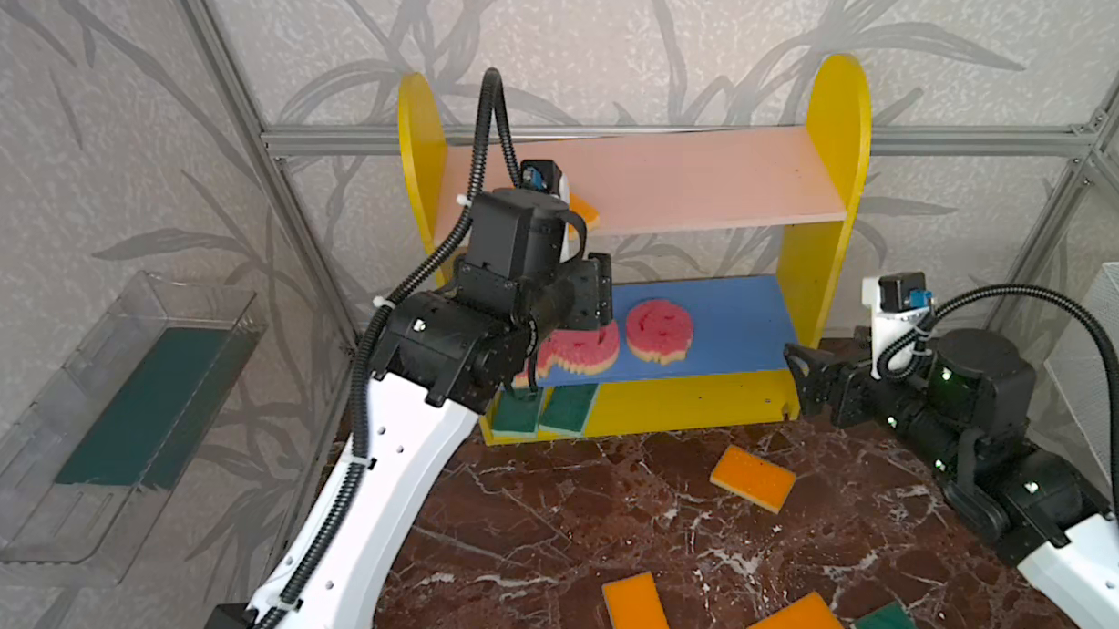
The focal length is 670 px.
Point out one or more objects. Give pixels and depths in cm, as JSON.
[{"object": "green sponge", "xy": [567, 414], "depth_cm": 109.5}]
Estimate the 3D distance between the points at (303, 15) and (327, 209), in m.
0.299
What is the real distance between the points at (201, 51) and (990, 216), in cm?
116.3
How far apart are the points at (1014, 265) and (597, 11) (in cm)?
81.4
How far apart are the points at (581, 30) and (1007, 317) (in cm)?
87.8
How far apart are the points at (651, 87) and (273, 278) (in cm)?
64.3
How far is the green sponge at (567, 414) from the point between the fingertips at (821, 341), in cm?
50.8
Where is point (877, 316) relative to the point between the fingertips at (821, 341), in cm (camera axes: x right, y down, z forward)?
2.0, -1.3, -10.9
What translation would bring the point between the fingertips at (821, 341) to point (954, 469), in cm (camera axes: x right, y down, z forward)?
6.5, 11.6, -16.1
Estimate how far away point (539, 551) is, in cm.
96.4
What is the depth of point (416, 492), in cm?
45.4
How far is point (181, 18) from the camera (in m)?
0.818
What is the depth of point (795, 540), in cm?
97.9
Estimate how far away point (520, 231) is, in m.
0.467
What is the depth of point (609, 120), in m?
0.967
